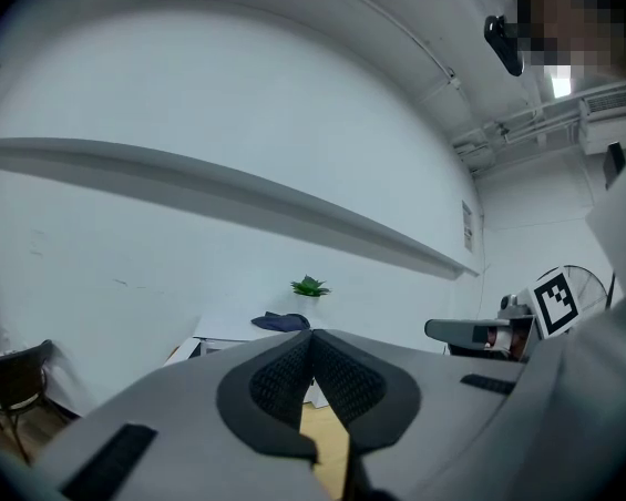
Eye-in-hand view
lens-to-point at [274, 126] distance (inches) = 23.3
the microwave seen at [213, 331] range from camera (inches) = 14.2
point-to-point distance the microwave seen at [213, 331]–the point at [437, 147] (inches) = 86.8
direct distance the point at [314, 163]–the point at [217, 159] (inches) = 14.9
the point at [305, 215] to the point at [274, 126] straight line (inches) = 16.5
